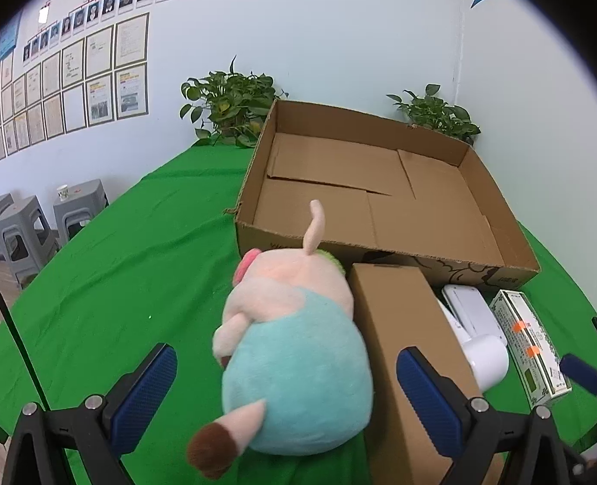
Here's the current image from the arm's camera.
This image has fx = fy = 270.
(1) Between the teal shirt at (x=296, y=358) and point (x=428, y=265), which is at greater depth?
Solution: Point (x=428, y=265), by depth.
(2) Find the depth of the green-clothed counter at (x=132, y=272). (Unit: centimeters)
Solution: It's roughly 27.6 cm from the lens.
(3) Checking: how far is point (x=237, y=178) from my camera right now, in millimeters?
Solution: It's about 539 mm away.
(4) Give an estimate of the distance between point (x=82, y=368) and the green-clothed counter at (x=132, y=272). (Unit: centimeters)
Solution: Approximately 13.9 cm.
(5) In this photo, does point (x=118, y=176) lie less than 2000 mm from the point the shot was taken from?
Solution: Yes.
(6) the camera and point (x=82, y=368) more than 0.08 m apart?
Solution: Yes.
